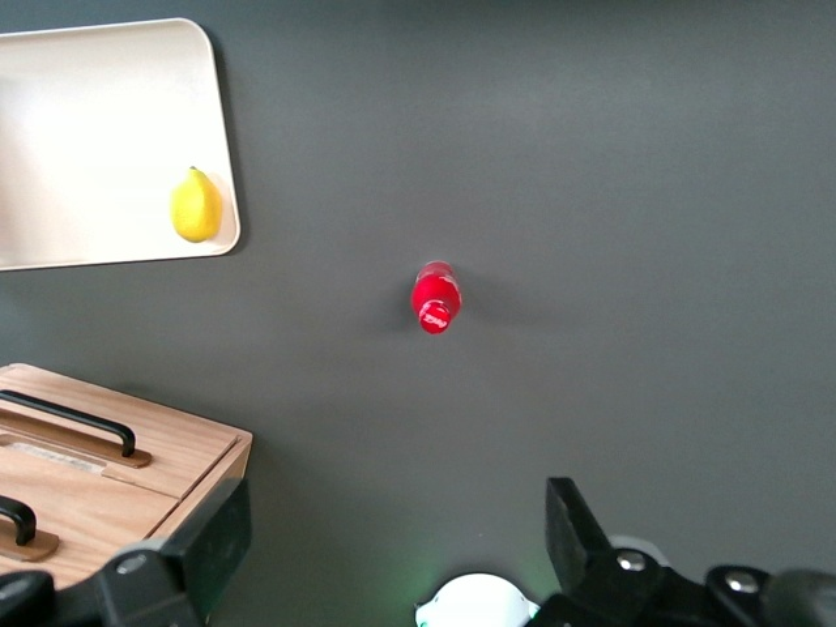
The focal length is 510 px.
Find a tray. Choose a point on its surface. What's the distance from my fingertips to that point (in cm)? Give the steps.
Where the fingertips would meet: pixel (392, 487), depth ≈ 15.5 cm
Tray: pixel (111, 110), depth ≈ 58.6 cm
Ahead = object depth − fingertip depth = 58.6 − 15.5 = 43.1 cm
Right of the fingertips ≈ -35.7 cm
Down from the fingertips ≈ -29.3 cm
Total distance = √(ahead² + right² + down²) = √(43.1² + (-35.7)² + (-29.3)²) = 63.2 cm
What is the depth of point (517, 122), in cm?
57.7
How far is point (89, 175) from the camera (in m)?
0.605
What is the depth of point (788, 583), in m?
0.085
